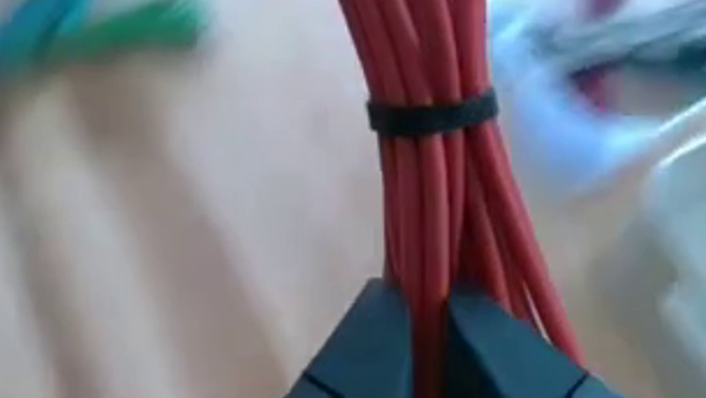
[INFO] distance from camera to the spot at (130,394): 0.301m
[INFO] distance from camera to the spot at (542,327): 0.105m
[INFO] distance from camera to the spot at (299,89): 0.370m
[INFO] distance from camera to the spot at (623,31): 0.372m
[INFO] distance from camera to the spot at (322,373): 0.076m
[INFO] distance from camera to the spot at (42,271): 0.319m
[INFO] line length the spot at (424,112) to the spot at (42,271): 0.266m
[INFO] the spot at (424,112) depth from viewpoint: 0.097m
